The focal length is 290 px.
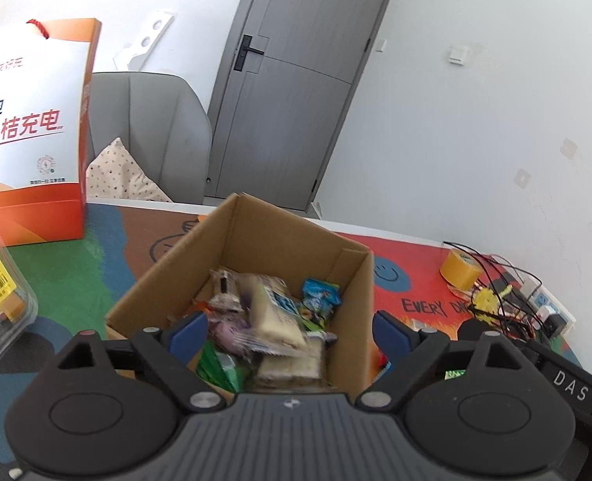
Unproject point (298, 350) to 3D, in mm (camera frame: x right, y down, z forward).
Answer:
(2, 84, 210)

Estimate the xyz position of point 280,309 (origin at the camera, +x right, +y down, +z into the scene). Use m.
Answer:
(-0.013, 0.056, 0.231)

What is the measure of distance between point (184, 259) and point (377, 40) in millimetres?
1906

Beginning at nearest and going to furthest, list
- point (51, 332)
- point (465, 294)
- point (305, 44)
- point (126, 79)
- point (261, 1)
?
point (51, 332) → point (465, 294) → point (126, 79) → point (261, 1) → point (305, 44)

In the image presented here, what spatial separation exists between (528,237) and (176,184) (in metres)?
1.073

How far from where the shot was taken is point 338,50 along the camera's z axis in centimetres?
153.3

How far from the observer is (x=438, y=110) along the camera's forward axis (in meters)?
1.051

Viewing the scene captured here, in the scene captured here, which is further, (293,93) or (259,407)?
(293,93)

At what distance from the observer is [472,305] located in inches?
16.99

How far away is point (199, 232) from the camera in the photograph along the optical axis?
8.93 inches

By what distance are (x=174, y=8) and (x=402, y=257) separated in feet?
5.595

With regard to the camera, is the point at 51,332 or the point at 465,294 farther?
the point at 465,294

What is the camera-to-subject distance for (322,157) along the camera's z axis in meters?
1.971

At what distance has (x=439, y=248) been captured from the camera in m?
0.625

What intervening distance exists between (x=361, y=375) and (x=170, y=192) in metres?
0.801

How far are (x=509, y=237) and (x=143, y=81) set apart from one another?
1.188 m

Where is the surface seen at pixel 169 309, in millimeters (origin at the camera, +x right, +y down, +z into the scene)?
(-101, 55, 213)

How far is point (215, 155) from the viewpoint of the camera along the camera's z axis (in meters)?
1.768

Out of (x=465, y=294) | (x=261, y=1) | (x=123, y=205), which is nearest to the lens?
(x=123, y=205)

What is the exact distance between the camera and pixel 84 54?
0.181m

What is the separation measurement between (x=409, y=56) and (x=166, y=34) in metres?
1.334

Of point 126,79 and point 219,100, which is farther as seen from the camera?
point 219,100

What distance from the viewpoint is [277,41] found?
142.6 cm
